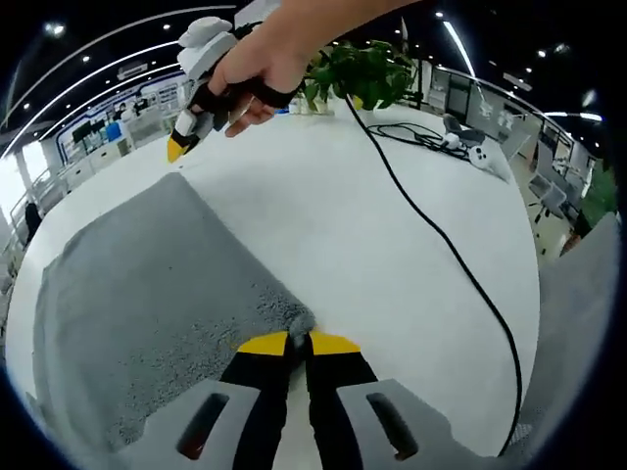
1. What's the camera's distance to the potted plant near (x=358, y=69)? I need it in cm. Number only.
42.5
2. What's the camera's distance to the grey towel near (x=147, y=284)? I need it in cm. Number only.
12.9
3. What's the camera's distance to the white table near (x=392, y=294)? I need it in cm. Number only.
14.5
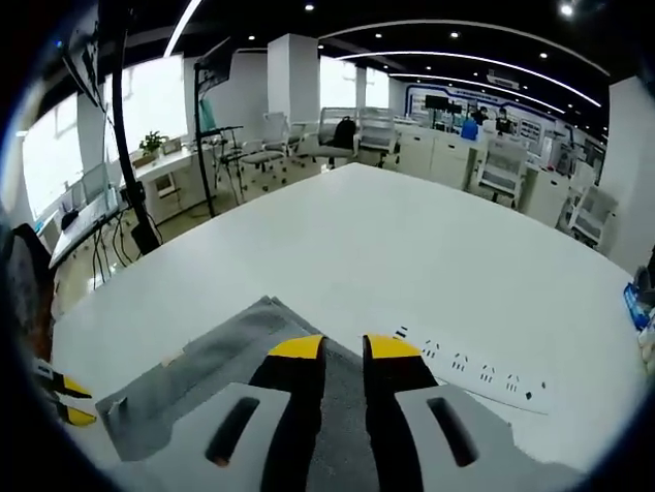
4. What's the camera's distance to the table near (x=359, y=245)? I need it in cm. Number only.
39.2
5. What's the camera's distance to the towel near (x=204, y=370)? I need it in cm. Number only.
19.6
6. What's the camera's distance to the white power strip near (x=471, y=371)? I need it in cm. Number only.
18.1
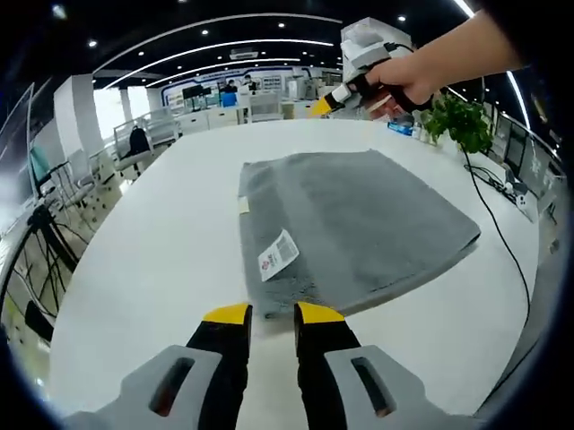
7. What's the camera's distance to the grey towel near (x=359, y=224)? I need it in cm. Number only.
23.5
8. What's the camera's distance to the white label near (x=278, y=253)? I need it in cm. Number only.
17.5
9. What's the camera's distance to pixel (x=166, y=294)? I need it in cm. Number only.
15.9
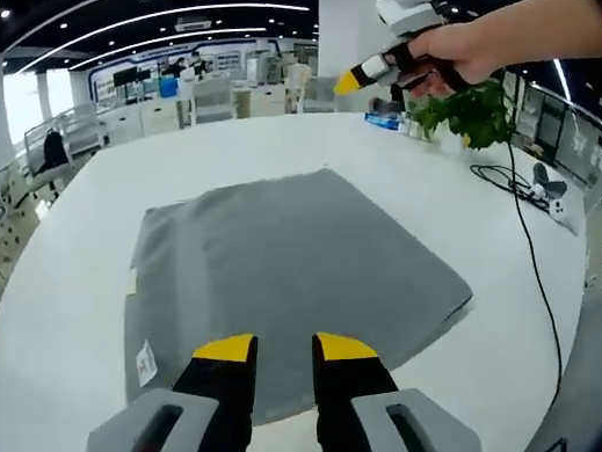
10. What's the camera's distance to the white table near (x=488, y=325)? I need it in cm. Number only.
20.1
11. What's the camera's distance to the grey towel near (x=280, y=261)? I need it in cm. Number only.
28.4
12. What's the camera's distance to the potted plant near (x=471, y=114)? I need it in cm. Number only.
56.0
